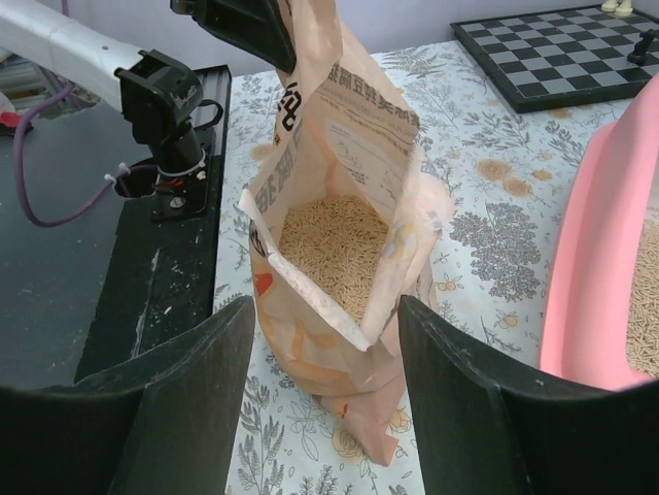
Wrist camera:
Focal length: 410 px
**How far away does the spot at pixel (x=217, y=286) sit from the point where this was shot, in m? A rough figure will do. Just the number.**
0.42

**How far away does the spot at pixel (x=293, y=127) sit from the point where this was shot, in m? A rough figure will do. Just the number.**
0.23

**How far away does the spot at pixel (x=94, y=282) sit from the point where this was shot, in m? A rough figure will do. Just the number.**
0.44

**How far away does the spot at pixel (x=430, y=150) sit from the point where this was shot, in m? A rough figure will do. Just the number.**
0.53

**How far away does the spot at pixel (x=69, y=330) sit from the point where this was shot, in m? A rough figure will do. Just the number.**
0.40

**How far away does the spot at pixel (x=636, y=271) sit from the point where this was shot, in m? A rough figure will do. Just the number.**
0.36

